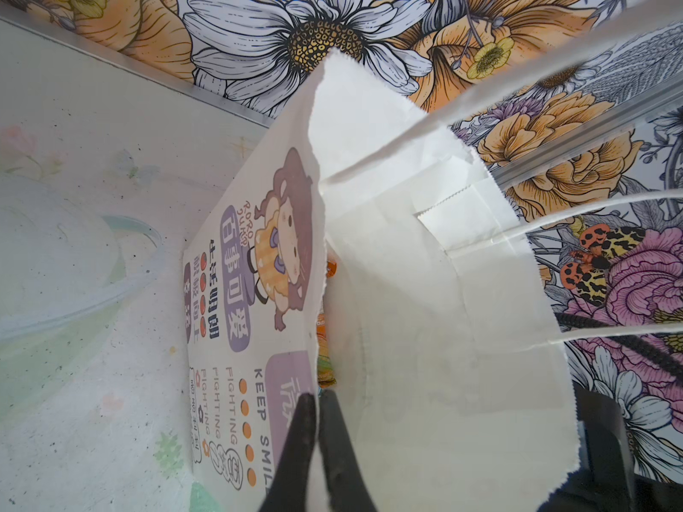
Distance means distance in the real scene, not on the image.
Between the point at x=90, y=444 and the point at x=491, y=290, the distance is 34 cm.
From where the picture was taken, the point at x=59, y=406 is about 21 cm away.
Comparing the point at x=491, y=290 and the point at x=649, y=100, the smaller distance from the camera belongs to the point at x=491, y=290.
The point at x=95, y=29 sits 31 cm from the camera.
